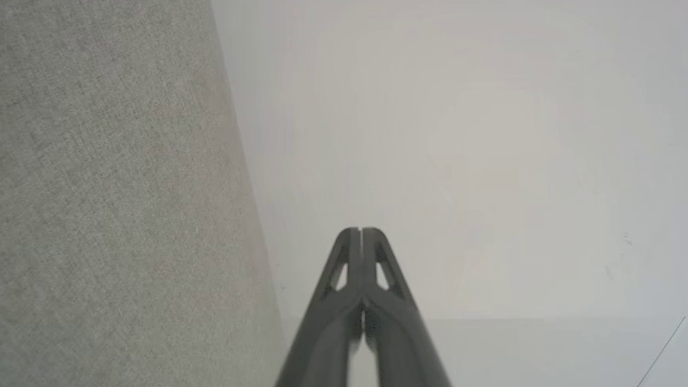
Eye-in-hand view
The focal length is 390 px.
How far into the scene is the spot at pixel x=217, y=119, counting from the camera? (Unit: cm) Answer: Its depth is about 35cm.
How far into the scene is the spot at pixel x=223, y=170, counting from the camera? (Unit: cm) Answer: Its depth is about 36cm.
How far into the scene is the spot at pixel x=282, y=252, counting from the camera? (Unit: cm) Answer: Its depth is about 73cm.
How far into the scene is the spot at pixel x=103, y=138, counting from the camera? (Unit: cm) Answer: Its depth is about 20cm.
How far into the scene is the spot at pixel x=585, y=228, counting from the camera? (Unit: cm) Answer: Its depth is about 57cm.
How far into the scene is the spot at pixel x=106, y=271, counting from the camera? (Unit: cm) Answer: Its depth is about 20cm.
